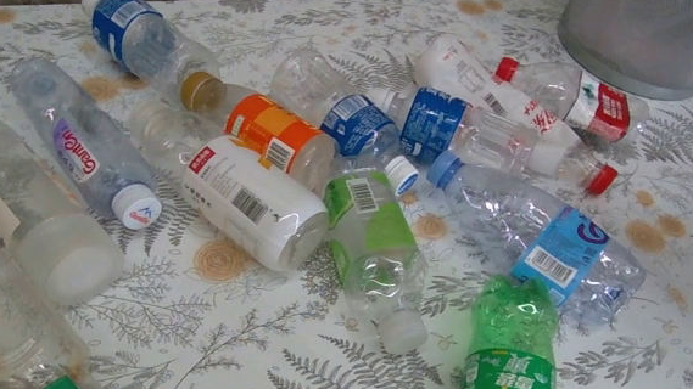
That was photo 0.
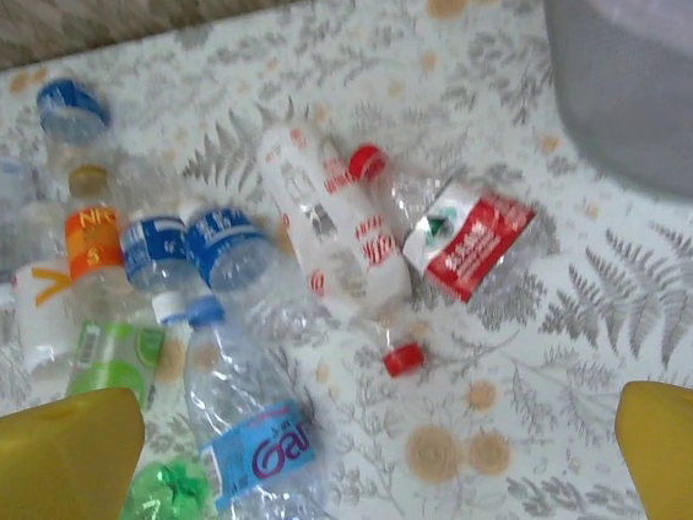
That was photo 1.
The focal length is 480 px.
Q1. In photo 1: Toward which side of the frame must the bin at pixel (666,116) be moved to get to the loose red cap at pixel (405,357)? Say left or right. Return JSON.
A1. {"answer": "left"}

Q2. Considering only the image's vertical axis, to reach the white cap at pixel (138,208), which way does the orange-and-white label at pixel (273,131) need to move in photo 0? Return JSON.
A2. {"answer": "down"}

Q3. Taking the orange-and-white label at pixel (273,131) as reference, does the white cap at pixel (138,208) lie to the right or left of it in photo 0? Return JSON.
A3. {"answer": "left"}

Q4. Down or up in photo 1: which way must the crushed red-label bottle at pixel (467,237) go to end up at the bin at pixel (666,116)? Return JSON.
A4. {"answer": "up"}

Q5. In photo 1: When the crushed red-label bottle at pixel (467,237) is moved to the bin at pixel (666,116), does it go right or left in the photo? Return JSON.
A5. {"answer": "right"}

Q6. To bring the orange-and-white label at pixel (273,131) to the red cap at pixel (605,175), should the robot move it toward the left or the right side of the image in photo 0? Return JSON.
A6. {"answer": "right"}

